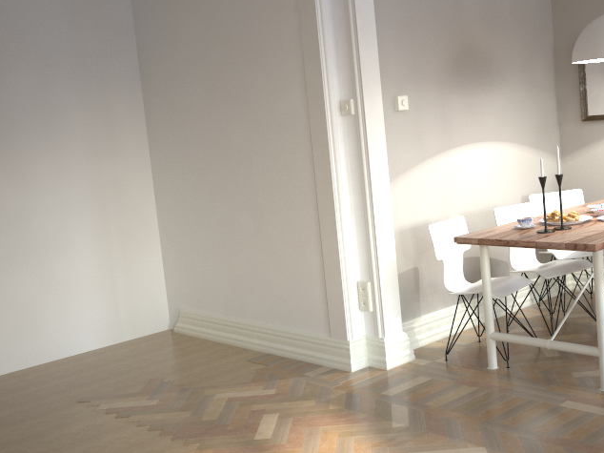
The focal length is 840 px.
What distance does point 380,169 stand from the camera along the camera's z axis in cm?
473

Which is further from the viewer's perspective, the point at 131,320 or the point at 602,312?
the point at 131,320

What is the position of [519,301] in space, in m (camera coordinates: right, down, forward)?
(1.51, 0.52, 5.79)

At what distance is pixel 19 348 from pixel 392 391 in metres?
2.64

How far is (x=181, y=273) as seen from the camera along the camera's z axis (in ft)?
20.1

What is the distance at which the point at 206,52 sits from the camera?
547 cm

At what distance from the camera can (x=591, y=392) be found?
4026 millimetres

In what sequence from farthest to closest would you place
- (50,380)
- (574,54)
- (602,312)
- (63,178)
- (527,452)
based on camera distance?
1. (63,178)
2. (50,380)
3. (574,54)
4. (602,312)
5. (527,452)

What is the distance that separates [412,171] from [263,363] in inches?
58.2

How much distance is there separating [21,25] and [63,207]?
121 centimetres

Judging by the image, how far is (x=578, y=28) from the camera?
5861 mm

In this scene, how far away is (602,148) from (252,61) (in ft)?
8.47

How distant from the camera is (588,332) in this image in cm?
505

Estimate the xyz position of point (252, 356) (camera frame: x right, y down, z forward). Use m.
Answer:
(-0.31, 0.82, 5.37)

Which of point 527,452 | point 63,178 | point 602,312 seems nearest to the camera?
point 527,452

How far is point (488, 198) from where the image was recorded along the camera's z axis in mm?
5601

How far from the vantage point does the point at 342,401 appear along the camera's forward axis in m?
4.33

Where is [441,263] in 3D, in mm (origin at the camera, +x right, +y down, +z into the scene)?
(886, 236, 5316)

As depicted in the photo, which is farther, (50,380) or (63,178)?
(63,178)

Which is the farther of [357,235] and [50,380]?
[50,380]

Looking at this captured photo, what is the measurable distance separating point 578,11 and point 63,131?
3.66m

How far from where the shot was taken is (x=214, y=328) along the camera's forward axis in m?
5.85

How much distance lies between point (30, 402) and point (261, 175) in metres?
1.86
